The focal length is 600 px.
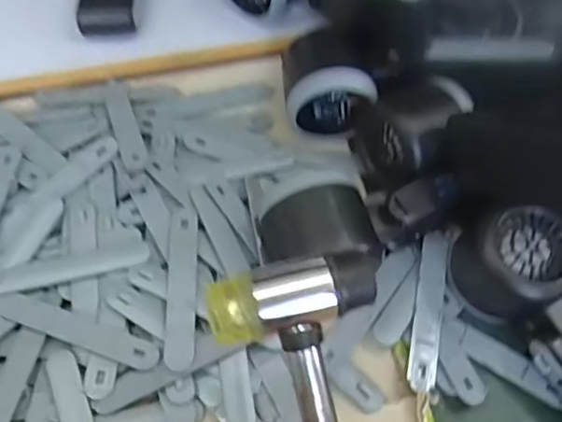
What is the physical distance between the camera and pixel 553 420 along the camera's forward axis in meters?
0.311

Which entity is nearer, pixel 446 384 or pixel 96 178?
pixel 446 384

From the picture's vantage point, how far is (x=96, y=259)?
13.41 inches

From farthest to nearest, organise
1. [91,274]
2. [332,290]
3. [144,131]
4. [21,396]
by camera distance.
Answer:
[144,131], [91,274], [21,396], [332,290]

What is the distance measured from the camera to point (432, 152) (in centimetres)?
34.3

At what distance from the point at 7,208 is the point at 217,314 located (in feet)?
0.665

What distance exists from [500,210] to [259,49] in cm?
19.9

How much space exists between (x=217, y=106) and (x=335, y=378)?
20.2cm

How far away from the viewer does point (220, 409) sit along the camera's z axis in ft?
1.010

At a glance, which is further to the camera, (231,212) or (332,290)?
(231,212)

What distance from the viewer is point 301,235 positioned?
12.81 inches

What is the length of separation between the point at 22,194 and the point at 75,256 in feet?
0.174

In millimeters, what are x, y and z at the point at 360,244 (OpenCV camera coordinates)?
(41, 17, 311)

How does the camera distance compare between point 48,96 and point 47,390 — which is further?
point 48,96

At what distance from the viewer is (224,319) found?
208mm

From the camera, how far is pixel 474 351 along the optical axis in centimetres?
33.2

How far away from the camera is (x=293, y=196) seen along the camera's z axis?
0.322m

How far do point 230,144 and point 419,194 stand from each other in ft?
0.425

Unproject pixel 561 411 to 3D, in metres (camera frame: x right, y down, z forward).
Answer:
(0.146, 0.104, 0.310)

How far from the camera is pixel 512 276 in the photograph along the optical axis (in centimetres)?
30.3

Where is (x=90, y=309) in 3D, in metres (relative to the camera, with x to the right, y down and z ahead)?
(-0.104, 0.054, 0.326)

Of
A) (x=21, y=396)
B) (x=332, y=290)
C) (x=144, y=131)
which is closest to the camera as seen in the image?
(x=332, y=290)

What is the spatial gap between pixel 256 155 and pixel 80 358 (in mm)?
160
